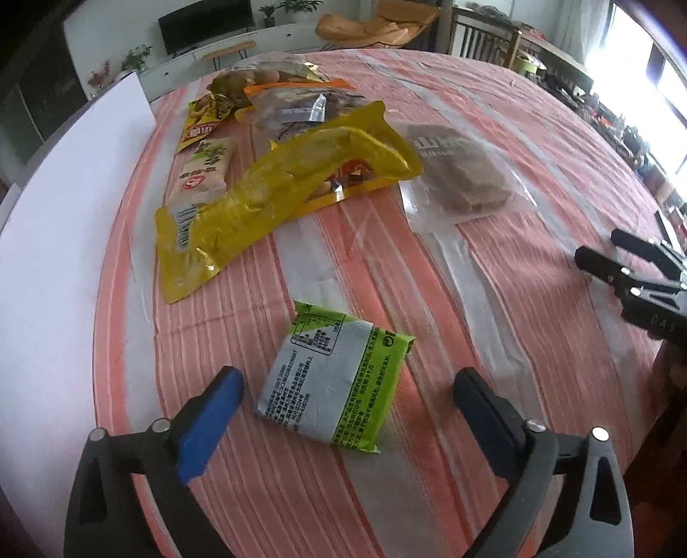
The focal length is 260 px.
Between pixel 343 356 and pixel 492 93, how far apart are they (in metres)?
0.446

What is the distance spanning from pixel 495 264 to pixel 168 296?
0.195 metres

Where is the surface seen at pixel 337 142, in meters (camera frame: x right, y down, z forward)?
(-0.005, -0.079, 0.121)

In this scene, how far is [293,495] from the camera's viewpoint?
0.297 ft

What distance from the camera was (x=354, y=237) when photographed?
147 millimetres

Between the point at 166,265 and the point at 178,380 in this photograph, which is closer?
the point at 178,380

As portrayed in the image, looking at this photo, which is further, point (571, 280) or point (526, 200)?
point (526, 200)

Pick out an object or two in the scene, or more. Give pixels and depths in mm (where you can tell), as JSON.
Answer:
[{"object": "white board", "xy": [73, 206]}, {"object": "long yellow pouch", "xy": [275, 193], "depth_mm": 131}, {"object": "bench", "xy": [494, 129], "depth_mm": 217}, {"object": "cream-coloured bar packet", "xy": [206, 168], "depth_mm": 156}]

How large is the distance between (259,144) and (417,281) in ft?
0.572

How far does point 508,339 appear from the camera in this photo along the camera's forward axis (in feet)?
0.395

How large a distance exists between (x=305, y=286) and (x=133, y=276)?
0.411 feet

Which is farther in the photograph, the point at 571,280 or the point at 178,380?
the point at 571,280

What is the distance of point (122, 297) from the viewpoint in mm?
131

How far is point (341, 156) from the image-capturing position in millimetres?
124

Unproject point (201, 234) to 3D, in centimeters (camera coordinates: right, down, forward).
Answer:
(-8.0, -3.3, 12.7)

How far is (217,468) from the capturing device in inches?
3.69

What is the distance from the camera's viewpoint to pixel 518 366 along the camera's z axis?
0.114m

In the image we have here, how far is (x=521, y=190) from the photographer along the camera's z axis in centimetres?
17.3
